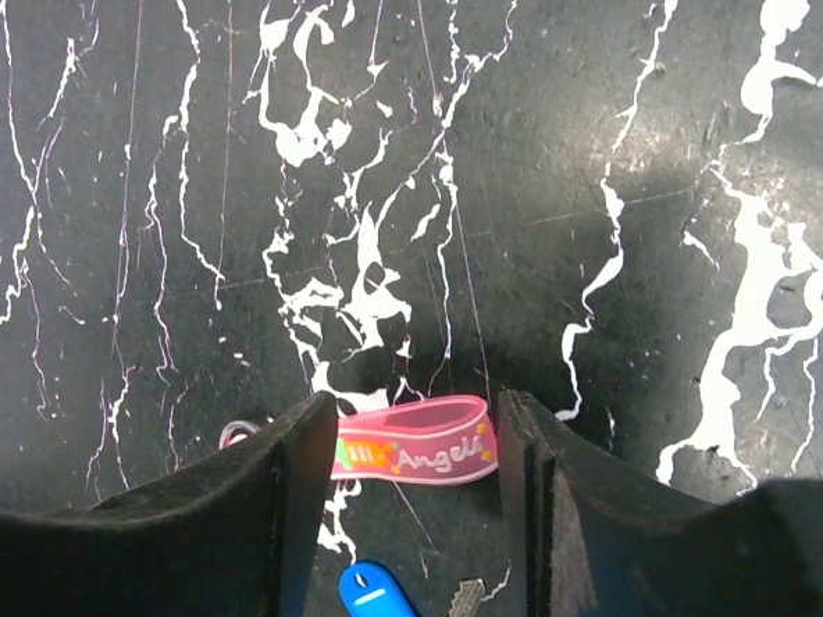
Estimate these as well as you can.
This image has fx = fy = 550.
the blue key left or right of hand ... left
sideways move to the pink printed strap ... 0.6 cm right
